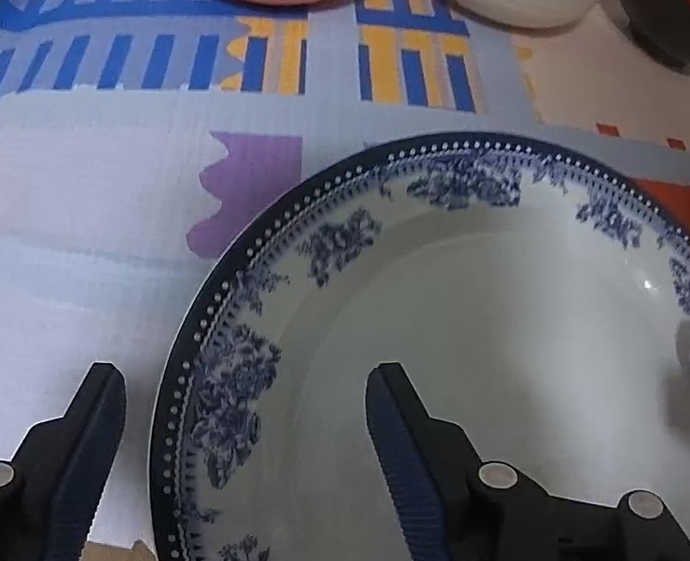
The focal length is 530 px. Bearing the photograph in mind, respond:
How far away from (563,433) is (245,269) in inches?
4.60

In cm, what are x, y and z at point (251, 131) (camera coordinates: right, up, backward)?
(-3.8, 6.1, -20.9)

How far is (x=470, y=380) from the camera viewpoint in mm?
163

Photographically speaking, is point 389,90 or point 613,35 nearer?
point 389,90

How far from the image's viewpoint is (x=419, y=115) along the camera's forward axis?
224mm

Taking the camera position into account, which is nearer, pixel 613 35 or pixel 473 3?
pixel 473 3

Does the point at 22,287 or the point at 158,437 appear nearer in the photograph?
the point at 158,437

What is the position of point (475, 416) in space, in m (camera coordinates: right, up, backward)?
(0.041, -0.042, -0.159)

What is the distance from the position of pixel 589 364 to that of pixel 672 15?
206 mm

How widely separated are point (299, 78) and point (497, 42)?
0.114 metres

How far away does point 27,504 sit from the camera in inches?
2.58

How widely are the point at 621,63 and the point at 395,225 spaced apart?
210 millimetres

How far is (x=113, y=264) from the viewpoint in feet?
0.577

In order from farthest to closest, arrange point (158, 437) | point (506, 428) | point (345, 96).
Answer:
point (345, 96)
point (506, 428)
point (158, 437)

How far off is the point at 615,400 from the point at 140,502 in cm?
15.9

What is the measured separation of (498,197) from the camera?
18.1 cm

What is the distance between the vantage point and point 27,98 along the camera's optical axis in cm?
20.7

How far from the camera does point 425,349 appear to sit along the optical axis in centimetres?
16.3

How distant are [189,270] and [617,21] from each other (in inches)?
12.22

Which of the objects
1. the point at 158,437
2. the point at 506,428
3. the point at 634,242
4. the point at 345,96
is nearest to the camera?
the point at 158,437

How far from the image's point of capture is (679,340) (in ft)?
0.553

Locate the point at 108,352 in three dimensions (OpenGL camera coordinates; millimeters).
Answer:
(-77, -25, -162)

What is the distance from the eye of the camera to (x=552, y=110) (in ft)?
0.780
